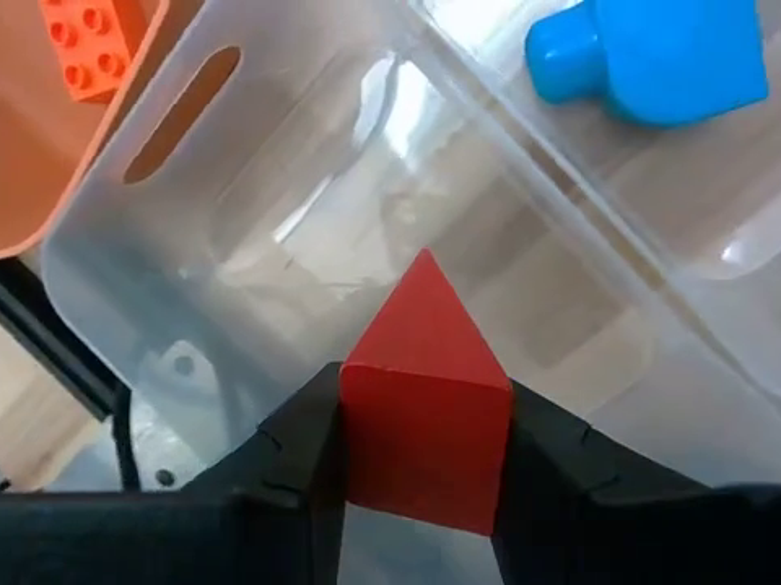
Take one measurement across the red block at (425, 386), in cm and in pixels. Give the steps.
Real size ≈ 2.6 cm
Edges: (341, 371), (512, 402)
Apparent size = √((512 − 341)² + (402 − 371)²) = 174 px
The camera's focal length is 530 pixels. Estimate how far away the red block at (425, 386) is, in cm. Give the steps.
Distance from the camera = focal length × real size / apparent size = 530 × 2.6 / 174 = 7.9 cm
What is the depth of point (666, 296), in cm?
20.2
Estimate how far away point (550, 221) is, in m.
0.204
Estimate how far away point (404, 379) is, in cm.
7.9
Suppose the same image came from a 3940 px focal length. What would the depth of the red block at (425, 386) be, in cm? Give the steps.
Distance from the camera = focal length × real size / apparent size = 3940 × 2.6 / 174 = 58.9 cm
